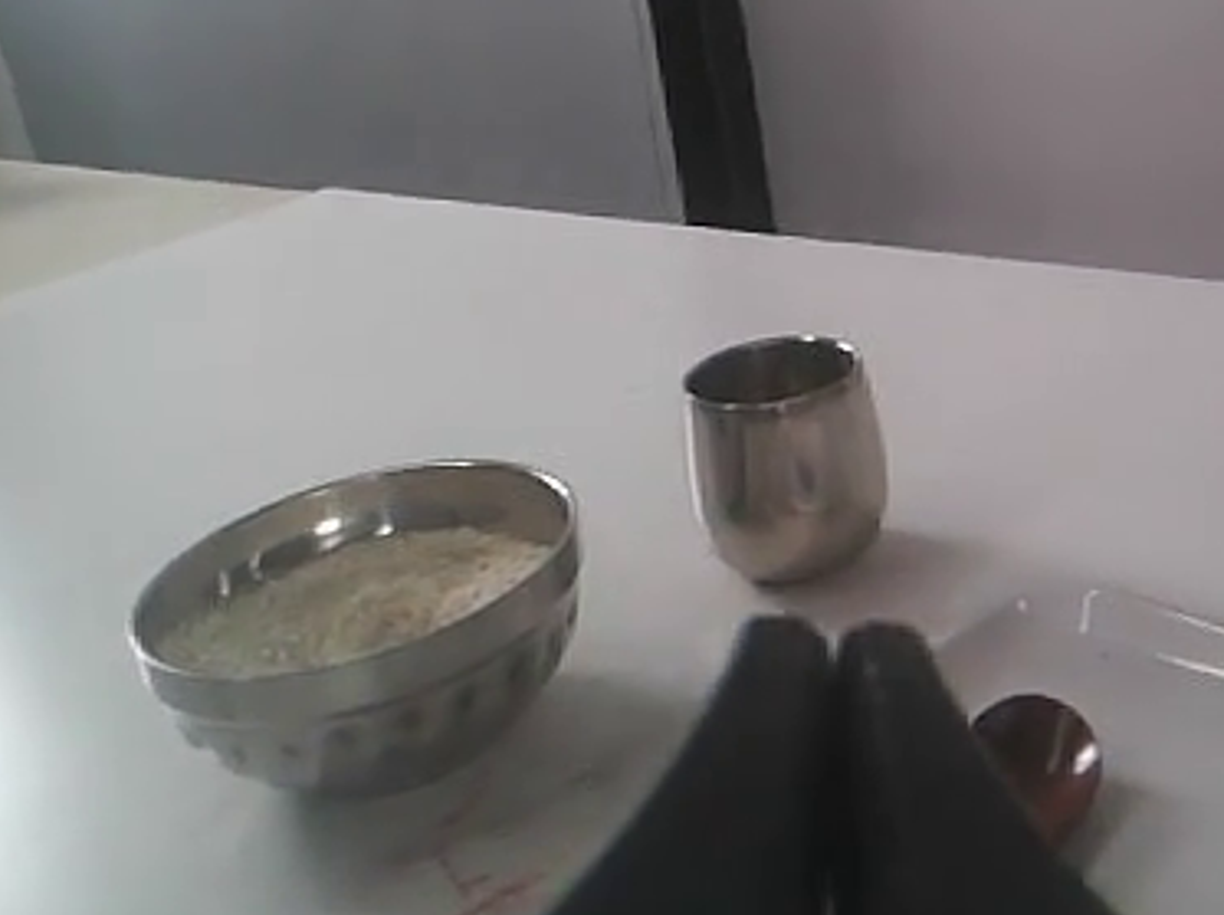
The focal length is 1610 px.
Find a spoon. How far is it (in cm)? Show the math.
Pixel: (1038, 736)
Opposite edges: (1011, 699), (1086, 811)
Apparent size = √((1086 - 1011)² + (811 - 699)²) = 135 px
Actual size ≈ 3.8 cm
Distance from the camera = focal length · actual size / apparent size = 1610 · 3.8 / 135 = 45.3 cm
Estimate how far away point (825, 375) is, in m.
0.62
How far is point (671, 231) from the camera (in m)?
1.16
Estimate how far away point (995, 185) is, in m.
1.36
